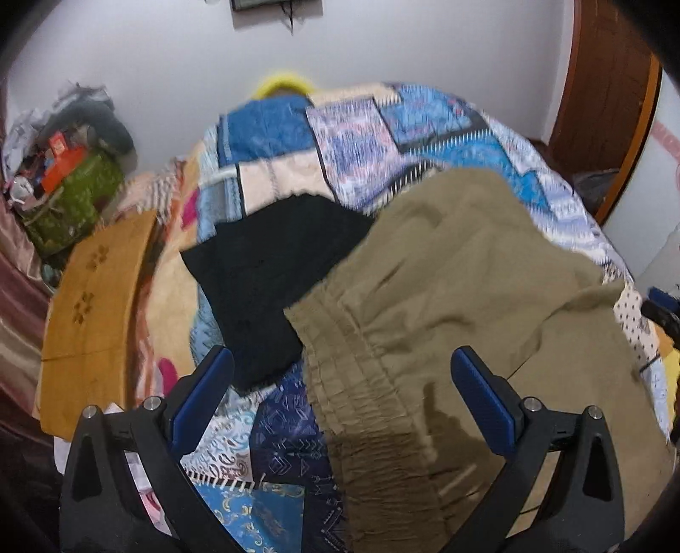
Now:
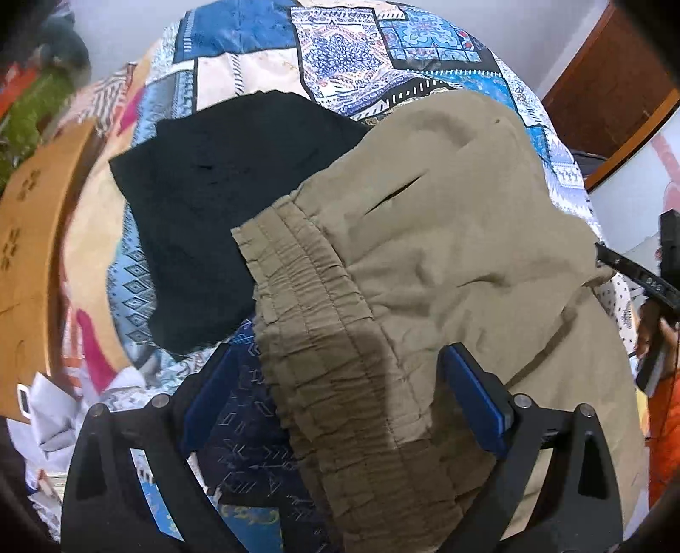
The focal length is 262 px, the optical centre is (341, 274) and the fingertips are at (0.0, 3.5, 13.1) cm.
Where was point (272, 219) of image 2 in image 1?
[311, 302]
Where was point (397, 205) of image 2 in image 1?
[390, 283]
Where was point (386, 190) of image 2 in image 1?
[385, 272]
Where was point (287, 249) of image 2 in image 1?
[324, 322]
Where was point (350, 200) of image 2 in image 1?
[362, 283]
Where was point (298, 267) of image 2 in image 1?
[331, 333]
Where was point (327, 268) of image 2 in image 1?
[348, 332]
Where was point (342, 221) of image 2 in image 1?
[358, 299]
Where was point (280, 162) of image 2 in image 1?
[313, 254]
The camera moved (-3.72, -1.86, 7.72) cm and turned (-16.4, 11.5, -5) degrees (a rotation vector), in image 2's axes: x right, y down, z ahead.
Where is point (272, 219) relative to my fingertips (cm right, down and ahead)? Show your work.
In image 1: (311, 302)
Lens distortion: too large to triangulate
Estimated depth: about 16.9 cm
Right of the camera: about -4.7 cm
Down from the camera: about -3.7 cm
Offset = (right, down, depth) - fingertips = (-4.7, -3.7, 16.9) - (0.0, 3.5, 13.1) = (-4.7, -7.2, 3.8) cm
Between the fingers? no
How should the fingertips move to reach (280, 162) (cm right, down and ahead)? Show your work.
In image 1: (313, 254)
Lens distortion: too large to triangulate
Estimated depth: about 23.2 cm
Right of the camera: about -5.9 cm
Down from the camera: about -10.8 cm
Offset = (right, down, depth) - fingertips = (-5.9, -10.8, 23.2) - (0.0, 3.5, 13.1) = (-5.9, -14.3, 10.1) cm
Between the fingers? no
